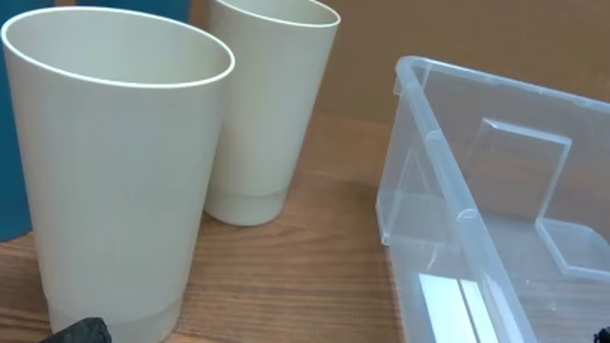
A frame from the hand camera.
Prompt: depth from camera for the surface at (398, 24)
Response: 56.5cm

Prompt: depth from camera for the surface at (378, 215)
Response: 43.3cm

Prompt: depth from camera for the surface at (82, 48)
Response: 24.4cm

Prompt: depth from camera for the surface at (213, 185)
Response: 37.9cm

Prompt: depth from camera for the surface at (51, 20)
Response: 22.9cm

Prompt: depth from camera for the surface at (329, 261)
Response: 37.6cm

